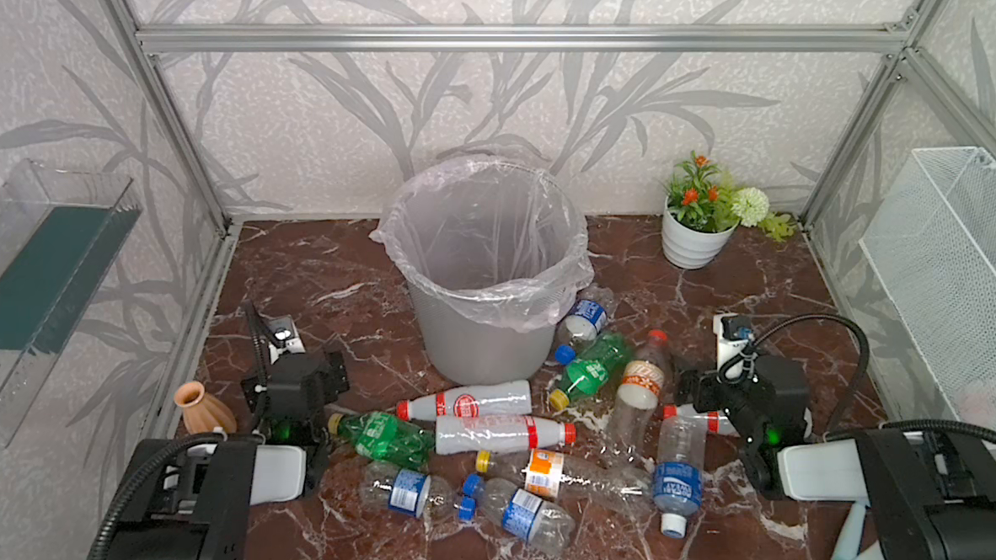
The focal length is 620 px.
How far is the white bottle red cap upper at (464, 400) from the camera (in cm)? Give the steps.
Opposite edges: (396, 404), (531, 396)
True size ≈ 20.6 cm
Size in pixels = √((531 − 396)² + (404 − 396)²) = 135 px
Distance from the camera = focal length × true size ÷ size in pixels = 620 × 20.6 ÷ 135 = 94.6 cm
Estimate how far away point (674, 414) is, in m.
0.94
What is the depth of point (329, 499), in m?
0.88
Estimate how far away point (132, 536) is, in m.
0.46
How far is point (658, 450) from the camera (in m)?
0.90
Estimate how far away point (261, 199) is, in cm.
123.5
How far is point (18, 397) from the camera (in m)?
0.61
